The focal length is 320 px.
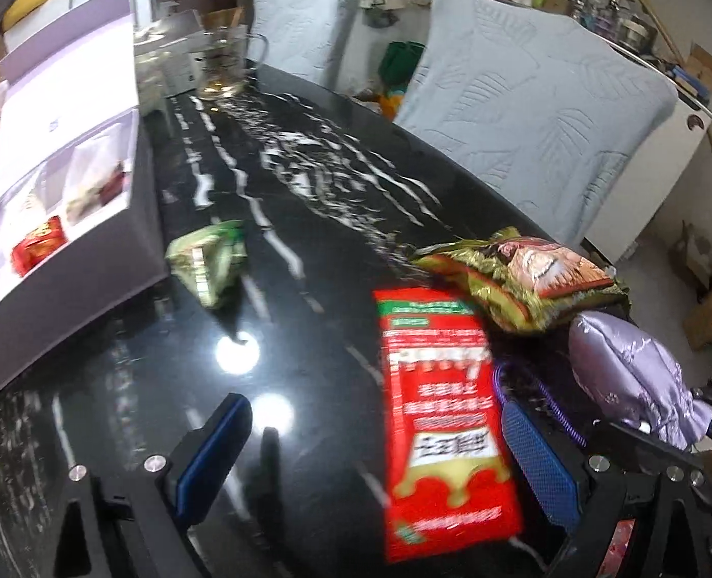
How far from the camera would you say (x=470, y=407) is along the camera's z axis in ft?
0.41

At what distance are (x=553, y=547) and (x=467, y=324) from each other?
5.08 inches

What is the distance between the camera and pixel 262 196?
22.1 cm

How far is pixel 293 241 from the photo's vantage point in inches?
7.61

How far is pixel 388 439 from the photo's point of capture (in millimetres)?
126

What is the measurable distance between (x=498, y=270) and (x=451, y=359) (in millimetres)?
47

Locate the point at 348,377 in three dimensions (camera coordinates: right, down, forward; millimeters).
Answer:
(-4, 41, 143)

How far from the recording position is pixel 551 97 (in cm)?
33.8

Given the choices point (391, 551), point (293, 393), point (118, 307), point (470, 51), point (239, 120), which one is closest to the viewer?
point (391, 551)

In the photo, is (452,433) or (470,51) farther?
(470,51)

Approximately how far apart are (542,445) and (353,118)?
339mm

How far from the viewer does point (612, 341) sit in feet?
0.25

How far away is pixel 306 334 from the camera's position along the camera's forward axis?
6.13 inches

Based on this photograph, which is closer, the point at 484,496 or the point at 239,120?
the point at 484,496

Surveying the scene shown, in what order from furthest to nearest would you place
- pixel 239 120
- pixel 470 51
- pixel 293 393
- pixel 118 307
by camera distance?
1. pixel 470 51
2. pixel 239 120
3. pixel 118 307
4. pixel 293 393

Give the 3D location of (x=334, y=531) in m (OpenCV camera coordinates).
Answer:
(-0.010, 0.099, 0.101)

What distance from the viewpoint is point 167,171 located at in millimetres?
247

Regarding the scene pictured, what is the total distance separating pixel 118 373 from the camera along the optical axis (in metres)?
0.14

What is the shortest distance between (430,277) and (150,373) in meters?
0.17

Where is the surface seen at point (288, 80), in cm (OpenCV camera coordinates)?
(-10.9, -32.9, 40.7)

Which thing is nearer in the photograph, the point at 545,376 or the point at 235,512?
the point at 235,512

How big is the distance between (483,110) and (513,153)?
9.1 centimetres

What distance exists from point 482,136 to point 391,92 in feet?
3.76
